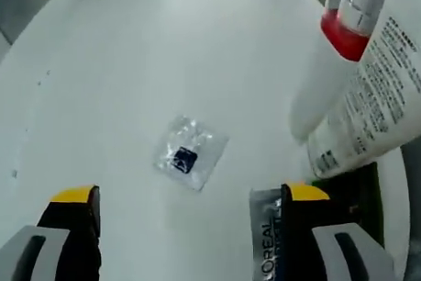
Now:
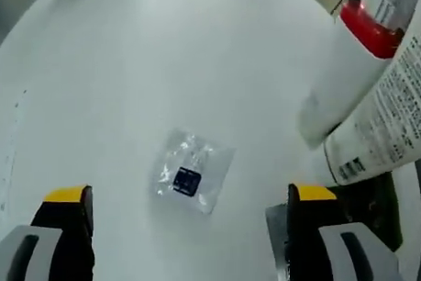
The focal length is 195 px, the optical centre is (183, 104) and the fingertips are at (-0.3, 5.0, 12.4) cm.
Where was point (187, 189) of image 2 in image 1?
[184, 166]
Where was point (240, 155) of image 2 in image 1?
[234, 144]
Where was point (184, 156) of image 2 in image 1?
[185, 138]
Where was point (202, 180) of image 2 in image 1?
[197, 160]
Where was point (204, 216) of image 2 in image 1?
[195, 191]
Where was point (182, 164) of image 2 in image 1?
[183, 144]
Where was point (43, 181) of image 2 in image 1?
[54, 161]
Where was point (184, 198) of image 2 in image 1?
[180, 174]
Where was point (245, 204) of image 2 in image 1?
[233, 185]
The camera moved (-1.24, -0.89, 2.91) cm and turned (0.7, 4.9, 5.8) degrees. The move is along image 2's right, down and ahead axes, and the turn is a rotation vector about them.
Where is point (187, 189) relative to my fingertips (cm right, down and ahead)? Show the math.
Match in image 1: (184, 166)
Lens distortion: too large to triangulate
Depth ≈ 15.8 cm
Right of the camera ≈ 0.3 cm
Down from the camera ≈ 7.4 cm
Offset = (right, down, depth) - fingertips = (0.3, 7.4, 15.8) - (-0.3, 5.0, 12.4) = (0.6, 2.4, 3.4) cm
Between the fingers? no
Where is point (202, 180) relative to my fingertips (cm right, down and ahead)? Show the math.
Match in image 1: (197, 160)
Lens distortion: too large to triangulate
Depth ≈ 16.1 cm
Right of the camera ≈ 1.6 cm
Down from the camera ≈ 6.7 cm
Offset = (right, down, depth) - fingertips = (1.6, 6.7, 16.1) - (-0.3, 5.0, 12.4) = (1.9, 1.7, 3.7) cm
Between the fingers? no
